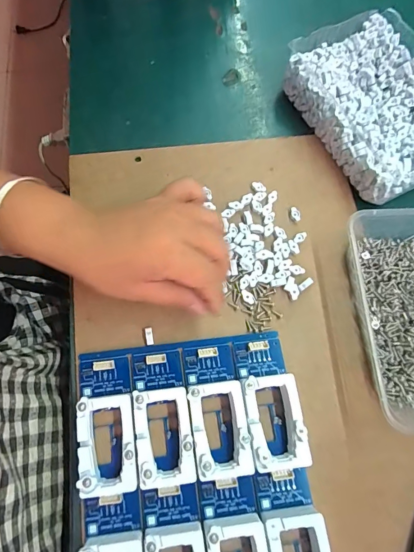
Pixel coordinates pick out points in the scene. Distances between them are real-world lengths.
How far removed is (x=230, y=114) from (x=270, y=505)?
0.343m

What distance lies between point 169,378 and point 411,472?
7.52 inches

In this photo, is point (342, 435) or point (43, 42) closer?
point (342, 435)

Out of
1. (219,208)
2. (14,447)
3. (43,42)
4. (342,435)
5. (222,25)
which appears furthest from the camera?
(43,42)

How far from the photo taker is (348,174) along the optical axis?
0.352 meters

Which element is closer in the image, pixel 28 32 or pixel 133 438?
pixel 133 438

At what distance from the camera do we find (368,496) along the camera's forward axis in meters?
0.280

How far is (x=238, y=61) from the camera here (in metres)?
0.387

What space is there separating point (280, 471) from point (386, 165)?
26.2 centimetres

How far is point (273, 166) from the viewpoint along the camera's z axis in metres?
0.350

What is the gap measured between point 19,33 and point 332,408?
171.7 centimetres

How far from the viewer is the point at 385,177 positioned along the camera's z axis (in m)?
0.317

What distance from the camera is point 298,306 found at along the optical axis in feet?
1.035

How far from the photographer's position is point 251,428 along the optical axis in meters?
0.270

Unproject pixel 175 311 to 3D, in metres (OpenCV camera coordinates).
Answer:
(-0.028, 0.029, 0.302)

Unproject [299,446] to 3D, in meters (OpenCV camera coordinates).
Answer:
(0.064, 0.121, 0.270)

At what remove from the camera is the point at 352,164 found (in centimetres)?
33.9

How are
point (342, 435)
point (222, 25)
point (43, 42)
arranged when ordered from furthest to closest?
point (43, 42) → point (222, 25) → point (342, 435)

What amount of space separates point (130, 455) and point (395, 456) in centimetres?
19.6

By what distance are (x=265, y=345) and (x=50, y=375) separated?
184 mm

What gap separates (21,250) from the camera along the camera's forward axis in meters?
0.237

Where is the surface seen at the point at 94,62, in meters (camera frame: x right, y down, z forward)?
(-0.124, -0.232, 0.370)

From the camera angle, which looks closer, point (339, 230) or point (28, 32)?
point (339, 230)
